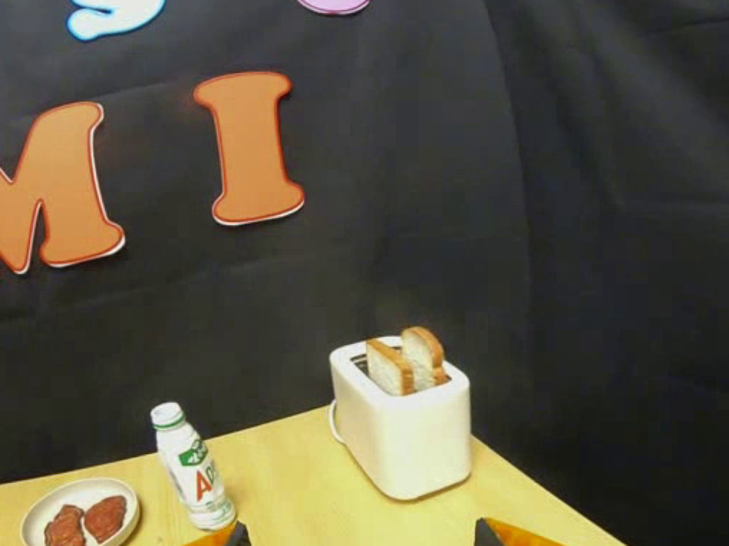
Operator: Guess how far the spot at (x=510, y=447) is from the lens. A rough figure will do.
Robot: Looks like 99 cm.
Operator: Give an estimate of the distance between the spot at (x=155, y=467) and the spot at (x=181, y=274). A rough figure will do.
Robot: It's about 37 cm.
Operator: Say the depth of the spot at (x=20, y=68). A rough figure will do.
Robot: 57 cm.
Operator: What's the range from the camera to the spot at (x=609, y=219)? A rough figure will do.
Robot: 72 cm, roughly.
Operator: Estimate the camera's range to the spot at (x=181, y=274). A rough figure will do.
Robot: I'd say 73 cm.
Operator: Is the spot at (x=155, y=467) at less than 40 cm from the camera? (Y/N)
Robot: N
